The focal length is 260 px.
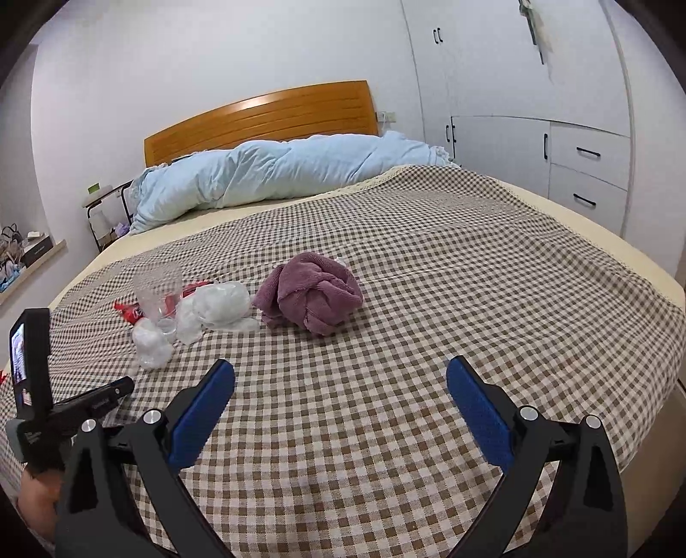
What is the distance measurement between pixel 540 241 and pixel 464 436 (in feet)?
1.128

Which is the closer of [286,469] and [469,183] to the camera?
[286,469]

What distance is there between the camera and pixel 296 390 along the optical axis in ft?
0.700

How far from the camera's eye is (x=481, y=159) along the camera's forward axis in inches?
50.89

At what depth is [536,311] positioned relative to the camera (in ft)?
0.774

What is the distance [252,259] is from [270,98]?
64.56 inches

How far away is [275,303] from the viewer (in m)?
0.276

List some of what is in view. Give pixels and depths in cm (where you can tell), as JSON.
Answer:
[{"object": "clear cup", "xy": [156, 286]}, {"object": "wooden headboard", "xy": [258, 116], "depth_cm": 150.1}, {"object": "light blue duvet", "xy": [278, 172], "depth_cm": 77.3}]

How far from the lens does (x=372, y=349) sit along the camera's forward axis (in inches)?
9.66

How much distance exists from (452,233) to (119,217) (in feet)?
7.064

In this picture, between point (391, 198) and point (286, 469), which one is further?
point (391, 198)

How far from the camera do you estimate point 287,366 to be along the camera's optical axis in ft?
0.784

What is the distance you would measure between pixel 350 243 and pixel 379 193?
1.086 feet

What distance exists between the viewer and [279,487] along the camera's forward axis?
133 mm

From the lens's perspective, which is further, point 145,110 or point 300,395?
point 145,110

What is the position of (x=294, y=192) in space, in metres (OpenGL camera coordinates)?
(-0.152, 0.297, -0.813)

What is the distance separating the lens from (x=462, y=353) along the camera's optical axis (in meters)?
0.216

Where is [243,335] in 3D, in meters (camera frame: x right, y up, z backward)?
(-0.108, -0.057, -0.277)
